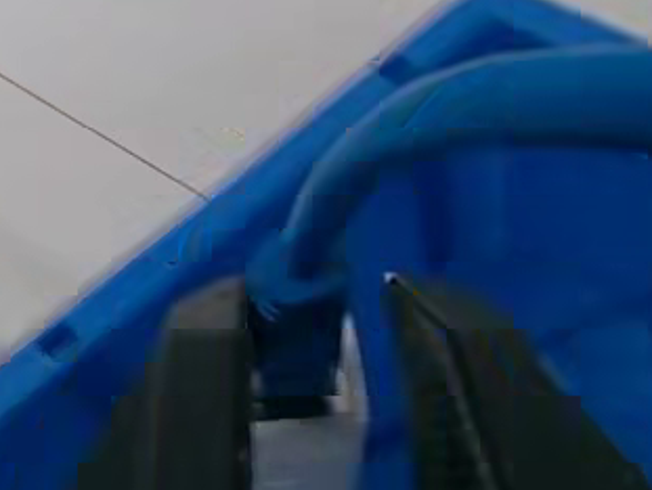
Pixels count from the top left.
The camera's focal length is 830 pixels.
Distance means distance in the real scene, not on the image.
point-to-point distance the spot at column 59, row 118–the spot at column 378, row 151: 28 centimeters
sensor-to-spot at column 112, row 86 distance: 33 centimeters
the spot at column 458, row 333 depth value: 8 centimeters
the spot at column 59, row 118 z distance from camera: 33 centimeters
distance from camera to the spot at column 302, row 438: 10 centimeters
true distance the spot at column 458, row 333 to the spot at column 112, row 86: 28 centimeters
the spot at column 472, row 212 range from camera: 20 centimeters
